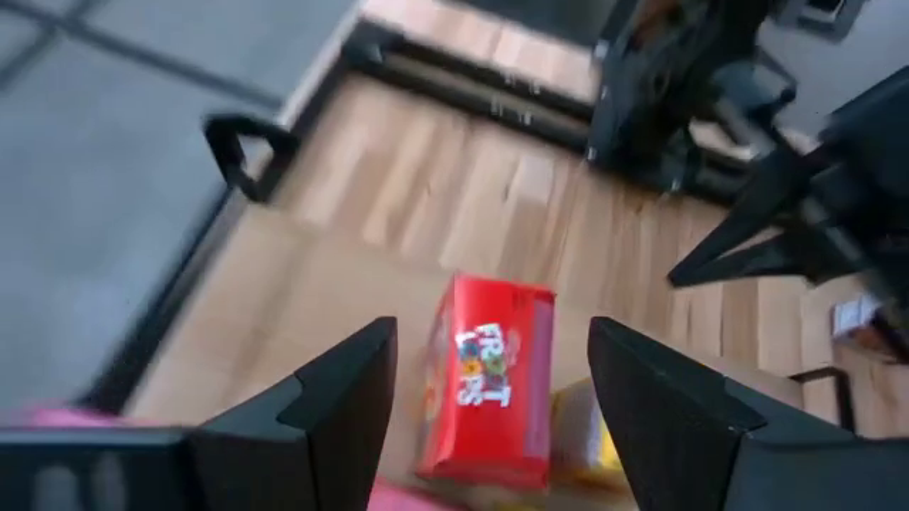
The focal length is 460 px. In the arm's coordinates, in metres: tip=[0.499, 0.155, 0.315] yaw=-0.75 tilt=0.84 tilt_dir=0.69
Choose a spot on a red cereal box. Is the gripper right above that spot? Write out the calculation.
Red cereal box: pixel (485, 446)
Spot straight below the gripper: (463, 392)
Gap right in the image: about 0.007 m
Gap up in the image: about -0.018 m
Image right, in the arm's axes = (cos(yaw), sin(yaw)) = (cos(-0.75), sin(-0.75)) = (0.732, -0.682)
Image up, in the arm's axes = (-sin(yaw), cos(yaw)) = (0.682, 0.732)
Move = gap right * image right + gap up * image up = 0.007 * (0.732, -0.682) + (-0.018) * (0.682, 0.732) = (-0.007, -0.018) m
New position = tip + move = (0.499, 0.155) + (-0.007, -0.018) = (0.492, 0.137) m
Distance to move = sqrt((-0.007)^2 + (-0.018)^2) = 0.019 m
Lined up (within 0.02 m)? 0.019 < 0.02, so yes
